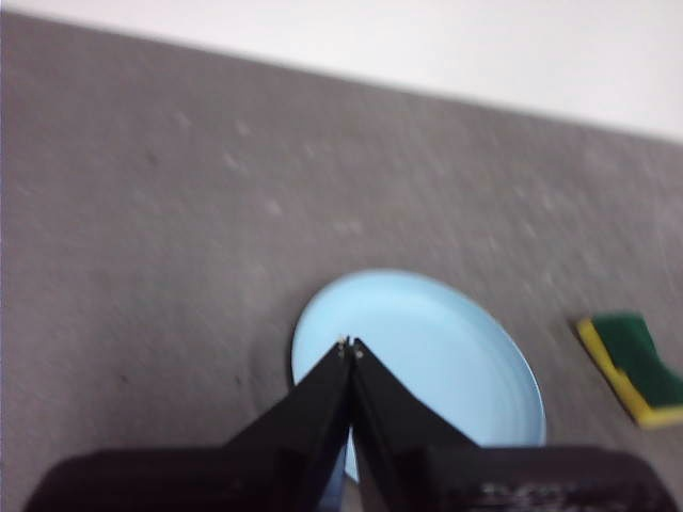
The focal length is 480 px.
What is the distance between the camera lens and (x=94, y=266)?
371 millimetres

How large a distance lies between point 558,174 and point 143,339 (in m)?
0.633

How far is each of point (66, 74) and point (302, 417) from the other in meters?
0.581

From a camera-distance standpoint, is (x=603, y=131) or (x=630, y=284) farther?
(x=603, y=131)

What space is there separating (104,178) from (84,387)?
0.209m

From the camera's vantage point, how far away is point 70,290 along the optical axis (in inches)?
13.79

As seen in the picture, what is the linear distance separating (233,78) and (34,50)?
0.222 m

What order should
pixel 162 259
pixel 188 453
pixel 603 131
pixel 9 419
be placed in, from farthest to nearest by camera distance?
pixel 603 131 > pixel 162 259 > pixel 9 419 > pixel 188 453

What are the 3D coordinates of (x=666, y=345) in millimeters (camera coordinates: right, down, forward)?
(342, 96, 526)

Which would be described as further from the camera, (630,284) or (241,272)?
(630,284)

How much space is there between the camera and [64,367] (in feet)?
1.022

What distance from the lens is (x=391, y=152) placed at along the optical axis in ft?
2.067

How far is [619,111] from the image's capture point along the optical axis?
0.922 meters

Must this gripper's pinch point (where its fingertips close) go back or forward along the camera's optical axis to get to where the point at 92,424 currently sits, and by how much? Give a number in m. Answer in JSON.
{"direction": "forward", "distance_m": 0.161}

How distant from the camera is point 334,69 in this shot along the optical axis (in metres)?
0.738

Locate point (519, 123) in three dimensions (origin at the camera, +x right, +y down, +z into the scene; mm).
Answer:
(289, -228, 829)

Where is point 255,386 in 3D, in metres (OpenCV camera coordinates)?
(-0.067, 0.092, 0.344)

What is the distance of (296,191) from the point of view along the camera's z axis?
51.2 centimetres

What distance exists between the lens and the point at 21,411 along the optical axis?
28.6 centimetres

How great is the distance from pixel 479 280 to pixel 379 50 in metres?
0.416

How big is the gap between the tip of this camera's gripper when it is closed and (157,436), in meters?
0.222

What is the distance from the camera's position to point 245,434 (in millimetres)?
83

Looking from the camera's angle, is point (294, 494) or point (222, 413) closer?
point (294, 494)

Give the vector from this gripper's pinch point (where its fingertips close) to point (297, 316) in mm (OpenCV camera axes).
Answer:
(-43, 22, 266)

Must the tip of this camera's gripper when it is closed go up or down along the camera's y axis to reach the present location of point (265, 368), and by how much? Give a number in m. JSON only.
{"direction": "down", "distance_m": 0.055}

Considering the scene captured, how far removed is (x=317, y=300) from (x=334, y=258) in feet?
0.256

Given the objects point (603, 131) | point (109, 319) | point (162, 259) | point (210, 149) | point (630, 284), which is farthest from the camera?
point (603, 131)
